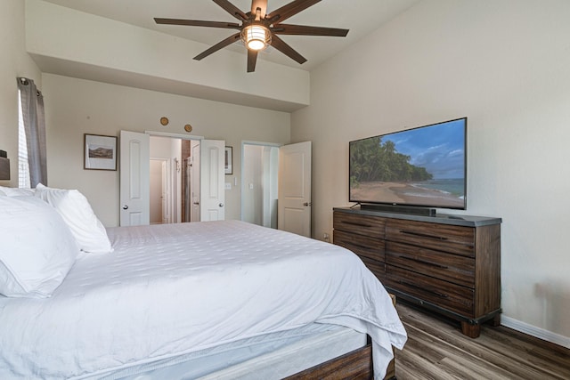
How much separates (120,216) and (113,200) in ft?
0.87

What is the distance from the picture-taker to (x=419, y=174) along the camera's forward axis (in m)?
2.78

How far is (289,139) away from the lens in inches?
213

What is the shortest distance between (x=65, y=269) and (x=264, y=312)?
2.76 feet

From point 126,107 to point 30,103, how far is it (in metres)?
1.49

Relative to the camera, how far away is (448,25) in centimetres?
280

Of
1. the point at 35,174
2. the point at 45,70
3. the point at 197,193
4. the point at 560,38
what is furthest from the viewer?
the point at 197,193

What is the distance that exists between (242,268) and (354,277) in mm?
642

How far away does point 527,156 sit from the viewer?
224cm

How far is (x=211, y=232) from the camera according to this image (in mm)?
2293

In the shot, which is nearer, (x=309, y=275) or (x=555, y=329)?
(x=309, y=275)

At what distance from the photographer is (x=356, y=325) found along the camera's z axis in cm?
152

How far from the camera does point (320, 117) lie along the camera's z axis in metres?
4.66

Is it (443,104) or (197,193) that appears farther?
(197,193)

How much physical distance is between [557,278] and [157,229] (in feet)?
10.7

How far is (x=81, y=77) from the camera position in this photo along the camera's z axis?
3672 millimetres

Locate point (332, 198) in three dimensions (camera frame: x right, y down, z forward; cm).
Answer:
(76, 13, 439)

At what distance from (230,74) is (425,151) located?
115 inches

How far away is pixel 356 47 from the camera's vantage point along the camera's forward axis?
390 centimetres

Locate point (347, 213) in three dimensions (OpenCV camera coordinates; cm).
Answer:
(77, 28, 337)

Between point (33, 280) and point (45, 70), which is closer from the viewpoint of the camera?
point (33, 280)

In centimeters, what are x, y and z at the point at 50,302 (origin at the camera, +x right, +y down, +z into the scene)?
(-79, 38, 93)

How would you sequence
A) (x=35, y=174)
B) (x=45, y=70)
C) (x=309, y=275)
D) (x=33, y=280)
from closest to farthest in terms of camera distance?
1. (x=33, y=280)
2. (x=309, y=275)
3. (x=35, y=174)
4. (x=45, y=70)
